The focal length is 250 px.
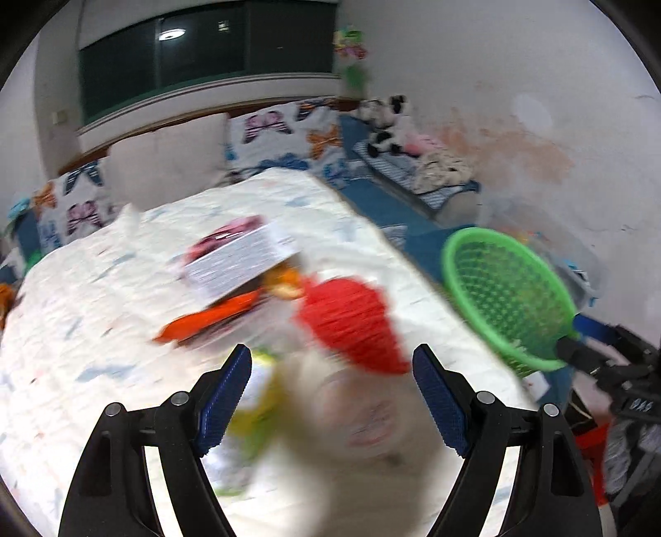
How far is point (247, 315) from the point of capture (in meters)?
0.17

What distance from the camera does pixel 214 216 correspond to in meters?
0.40

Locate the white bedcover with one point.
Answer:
[83,330]

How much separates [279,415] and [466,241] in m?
0.37

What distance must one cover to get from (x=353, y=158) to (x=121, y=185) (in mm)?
1178

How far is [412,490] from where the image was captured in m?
0.13

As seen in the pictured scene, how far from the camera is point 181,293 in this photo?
268 mm

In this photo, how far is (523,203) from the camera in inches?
29.67

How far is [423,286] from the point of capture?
0.29 metres

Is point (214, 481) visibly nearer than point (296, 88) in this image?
Yes

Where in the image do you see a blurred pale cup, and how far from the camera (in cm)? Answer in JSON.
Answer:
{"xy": [367, 417], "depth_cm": 15.2}

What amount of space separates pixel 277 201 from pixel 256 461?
395 millimetres

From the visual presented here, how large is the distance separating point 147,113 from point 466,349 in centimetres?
205.7

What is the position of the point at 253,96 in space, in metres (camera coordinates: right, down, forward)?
(-0.547, -1.322, 1.416)

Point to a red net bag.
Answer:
(351, 322)

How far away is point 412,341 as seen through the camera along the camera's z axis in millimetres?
232

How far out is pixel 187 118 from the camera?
1085 millimetres

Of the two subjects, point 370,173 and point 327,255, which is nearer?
point 327,255

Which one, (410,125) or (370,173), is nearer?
(410,125)

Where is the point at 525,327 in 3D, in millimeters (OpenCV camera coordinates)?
(378, 89, 380)
